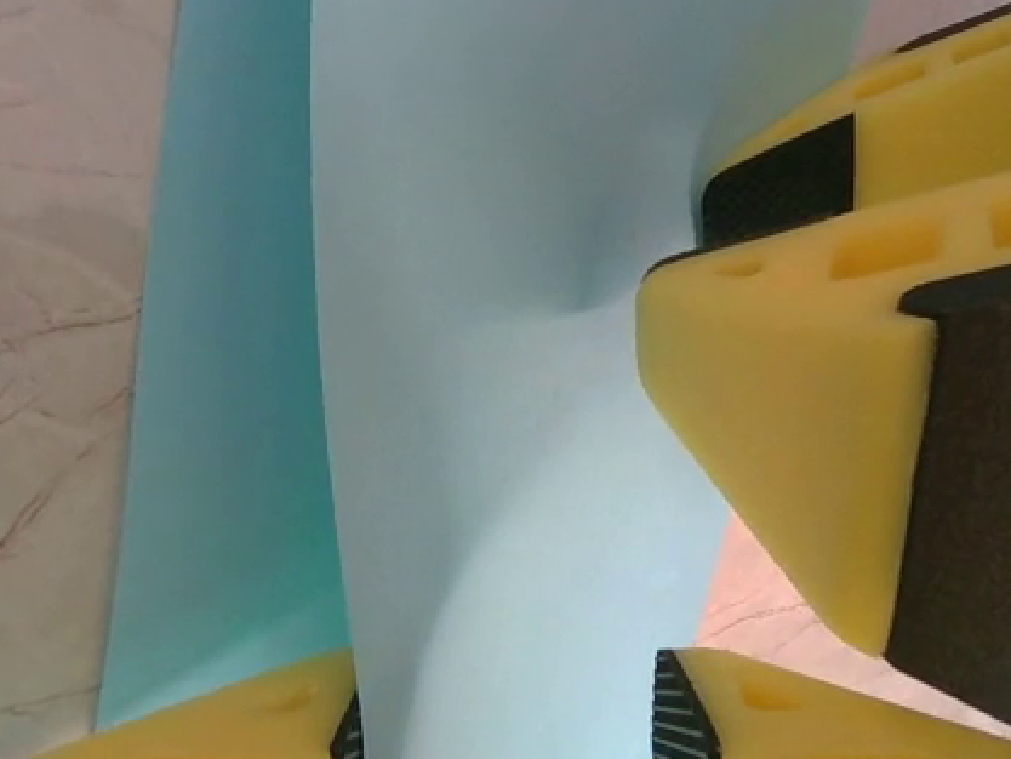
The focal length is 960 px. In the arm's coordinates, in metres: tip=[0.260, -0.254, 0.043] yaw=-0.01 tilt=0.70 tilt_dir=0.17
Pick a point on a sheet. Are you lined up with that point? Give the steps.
Sheet: pixel (532, 115)
Going straight down, the gripper lands at: (415, 607)
Offset right in the image ≈ 0.017 m
Offset up in the image ≈ 0.052 m
Image right, in the arm's axes = (cos(yaw), sin(yaw)) = (cos(-0.01), sin(-0.01)) = (1.000, -0.010)
Image up, in the arm's axes = (-sin(yaw), cos(yaw)) = (0.010, 1.000)
Move = offset right × image right + offset up × image up = 0.017 × (1.000, -0.010) + 0.052 × (0.010, 1.000) = (0.018, 0.052) m
Target = tip + move = (0.260, -0.254) + (0.018, 0.052) = (0.278, -0.202) m
Length of the move = √(0.018² + 0.052²) = 0.055 m
Lined up (within 0.02 m)? 0.055 ≥ 0.02, so no
